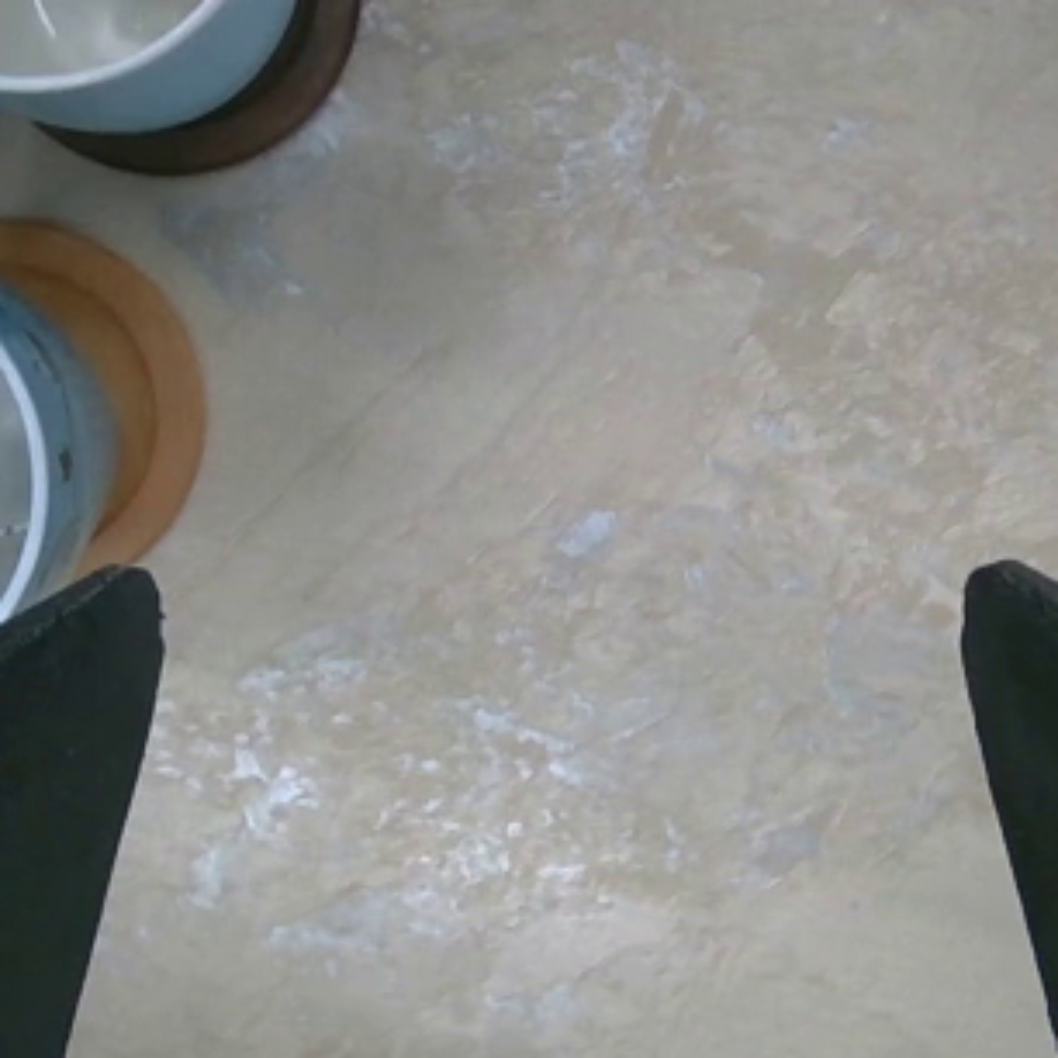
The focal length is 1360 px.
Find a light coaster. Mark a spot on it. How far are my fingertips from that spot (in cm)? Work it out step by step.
Where the fingertips would meet: at (558, 587), depth: about 15.0 cm
Light coaster: at (133, 388), depth: about 32.3 cm
Ahead = object depth - fingertip depth = 32.3 - 15.0 = 17.3 cm
Right of the fingertips: about -10.3 cm
Down from the fingertips: about -2.9 cm
Total distance = sqrt(ahead^2 + right^2 + down^2) = sqrt(17.3^2 + (-10.3)^2 + (-2.9)^2) = 20.3 cm
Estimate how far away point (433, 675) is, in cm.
33.9
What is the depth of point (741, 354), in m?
0.342
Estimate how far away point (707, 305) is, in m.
0.340
